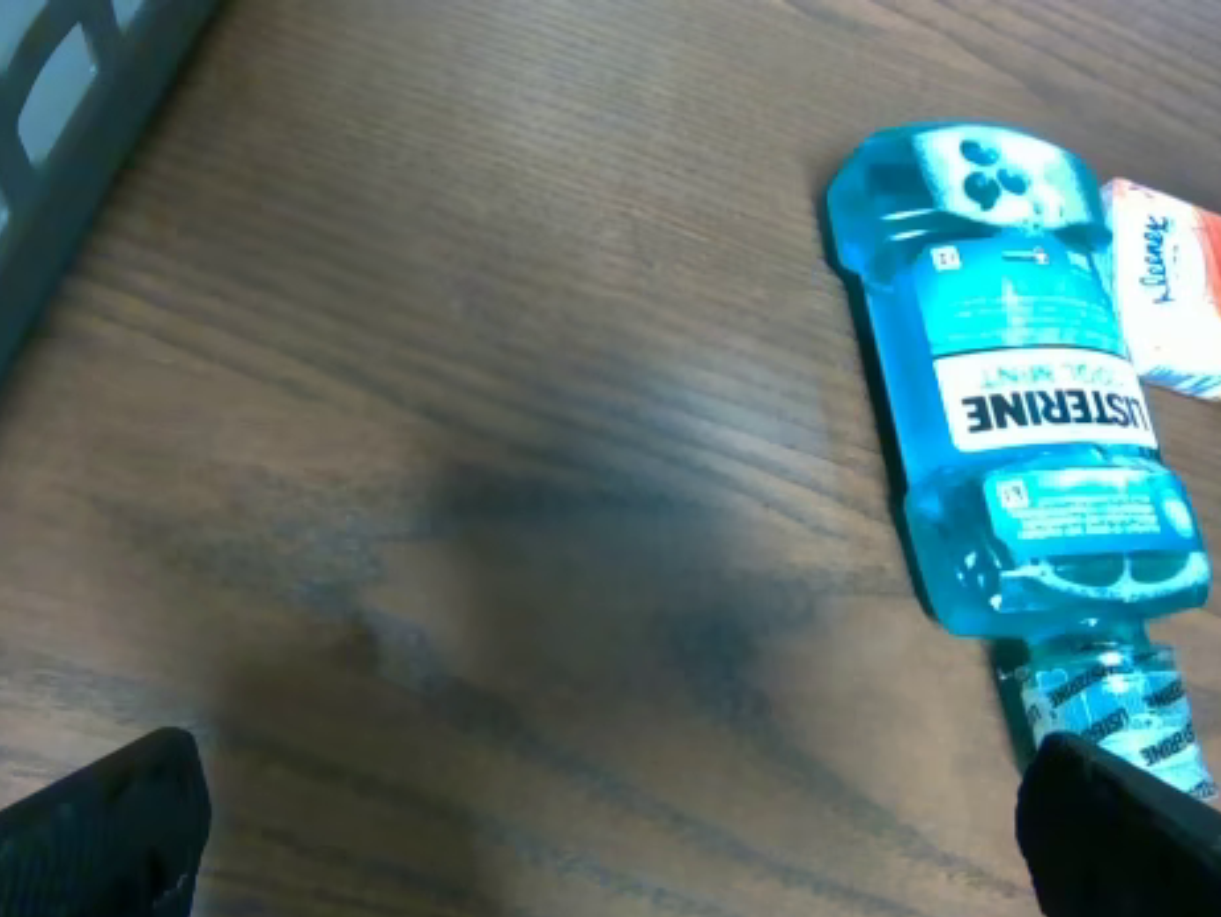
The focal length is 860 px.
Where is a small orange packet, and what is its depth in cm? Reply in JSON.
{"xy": [1219, 294], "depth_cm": 24.1}
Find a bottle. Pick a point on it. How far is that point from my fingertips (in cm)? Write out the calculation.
Where the fingertips would meet: at (598, 781), depth ≈ 9.5 cm
Bottle: at (1055, 543), depth ≈ 18.9 cm
Ahead = object depth - fingertip depth = 18.9 - 9.5 = 9.4 cm
Right of the fingertips ≈ 10.0 cm
Down from the fingertips ≈ -1.9 cm
Total distance = √(ahead² + right² + down²) = √(9.4² + 10.0² + (-1.9)²) = 13.9 cm
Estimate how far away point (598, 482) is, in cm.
20.8
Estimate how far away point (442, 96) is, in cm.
23.9
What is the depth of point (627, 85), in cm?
25.5
